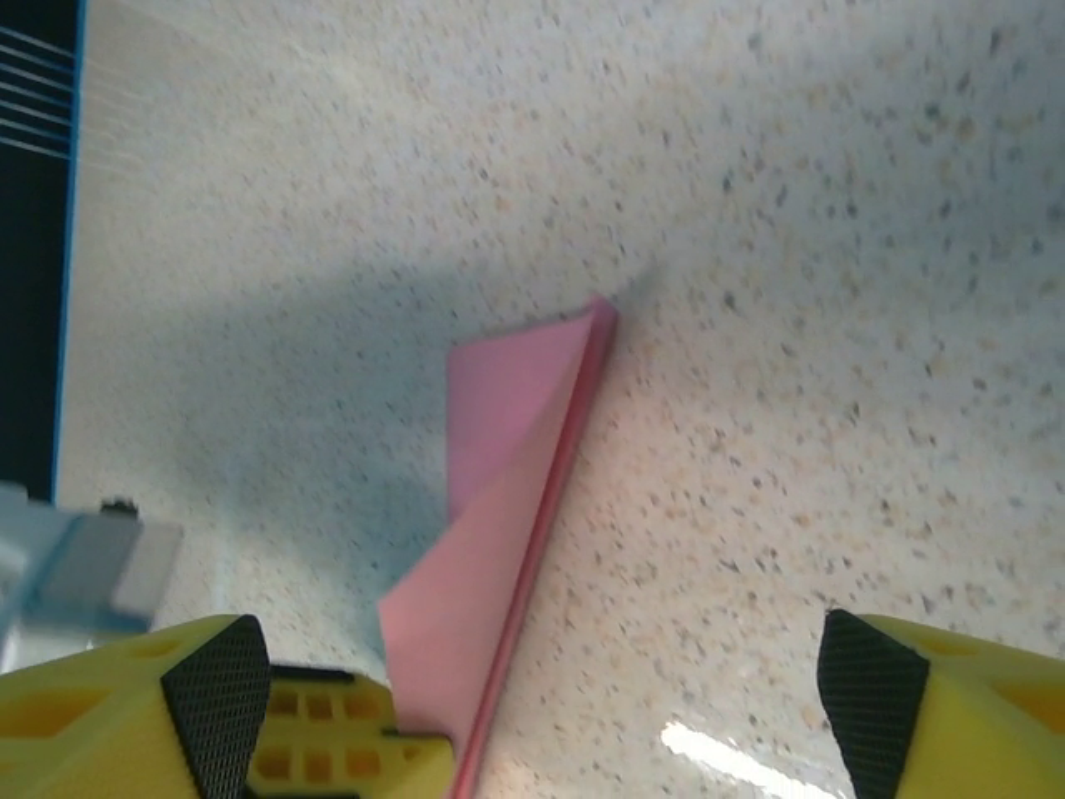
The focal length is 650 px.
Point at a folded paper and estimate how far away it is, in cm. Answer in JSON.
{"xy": [500, 533], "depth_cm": 18.4}
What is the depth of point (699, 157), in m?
0.18
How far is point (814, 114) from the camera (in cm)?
15.7
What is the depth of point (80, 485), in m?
0.59
